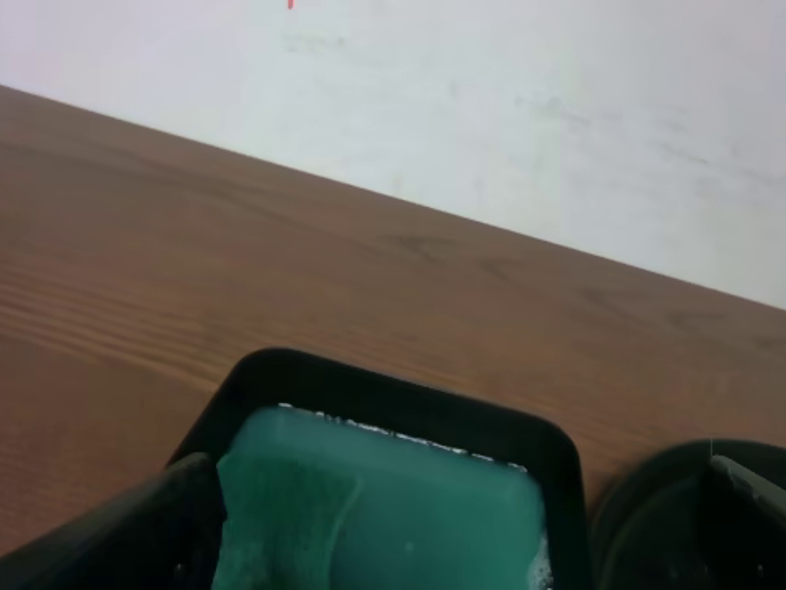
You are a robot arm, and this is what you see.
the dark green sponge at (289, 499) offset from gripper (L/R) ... left: 82 millimeters
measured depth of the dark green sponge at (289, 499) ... 257 millimeters
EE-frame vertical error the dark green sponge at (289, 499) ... down: 130 millimeters
